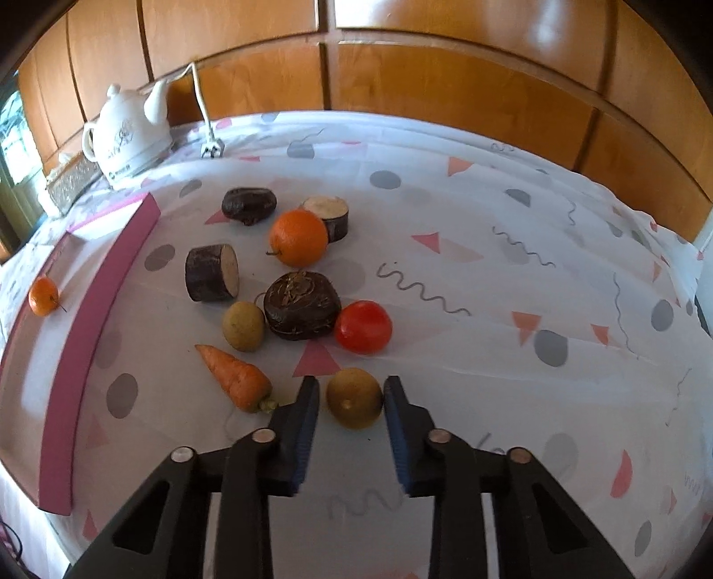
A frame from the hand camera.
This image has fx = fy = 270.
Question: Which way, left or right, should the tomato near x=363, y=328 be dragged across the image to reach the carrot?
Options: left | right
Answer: left

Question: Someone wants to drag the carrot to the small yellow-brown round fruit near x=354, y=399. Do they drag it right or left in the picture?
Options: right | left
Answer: right

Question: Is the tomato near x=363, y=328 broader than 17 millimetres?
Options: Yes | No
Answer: Yes

